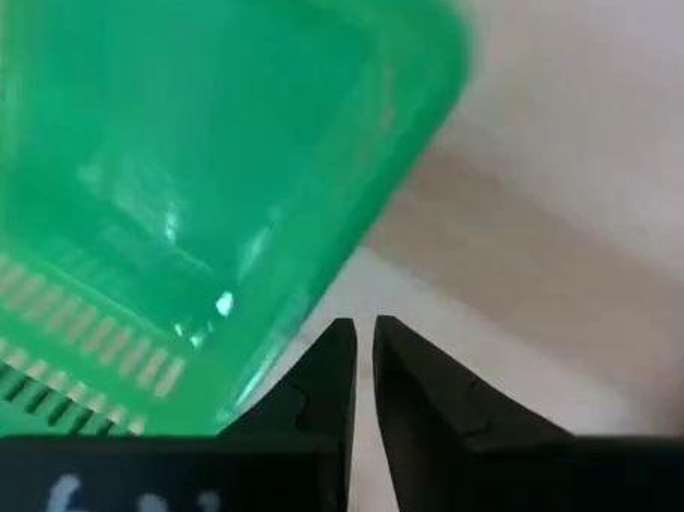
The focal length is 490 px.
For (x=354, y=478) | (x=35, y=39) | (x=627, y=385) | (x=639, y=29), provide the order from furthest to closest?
(x=354, y=478), (x=627, y=385), (x=35, y=39), (x=639, y=29)

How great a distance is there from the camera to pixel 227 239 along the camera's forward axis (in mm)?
157

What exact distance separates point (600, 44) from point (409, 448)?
99 millimetres

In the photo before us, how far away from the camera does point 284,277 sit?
6.29 inches

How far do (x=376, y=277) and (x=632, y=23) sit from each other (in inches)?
3.58

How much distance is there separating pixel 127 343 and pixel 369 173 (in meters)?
0.111

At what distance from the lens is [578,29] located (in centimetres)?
11.2

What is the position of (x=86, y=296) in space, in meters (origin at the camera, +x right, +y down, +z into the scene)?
(-0.096, 0.015, 0.177)

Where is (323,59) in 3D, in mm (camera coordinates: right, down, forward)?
(-5, -50, 123)

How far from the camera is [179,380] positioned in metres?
0.177

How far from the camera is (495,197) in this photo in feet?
0.446

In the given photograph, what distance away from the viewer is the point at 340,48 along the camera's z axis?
122 millimetres

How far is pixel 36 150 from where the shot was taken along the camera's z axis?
15.2cm

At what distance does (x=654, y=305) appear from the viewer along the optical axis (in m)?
0.143

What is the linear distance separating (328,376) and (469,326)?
0.312ft

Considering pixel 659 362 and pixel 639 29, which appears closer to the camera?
pixel 639 29

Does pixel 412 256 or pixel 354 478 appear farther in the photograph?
pixel 354 478

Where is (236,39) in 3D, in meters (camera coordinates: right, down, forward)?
(-0.027, -0.056, 0.124)

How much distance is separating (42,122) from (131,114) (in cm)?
3.2

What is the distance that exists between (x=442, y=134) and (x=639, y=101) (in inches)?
1.78

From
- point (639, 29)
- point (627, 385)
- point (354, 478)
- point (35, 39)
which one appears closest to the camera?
point (639, 29)

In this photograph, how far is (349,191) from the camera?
0.141 metres

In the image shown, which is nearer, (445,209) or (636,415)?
(445,209)
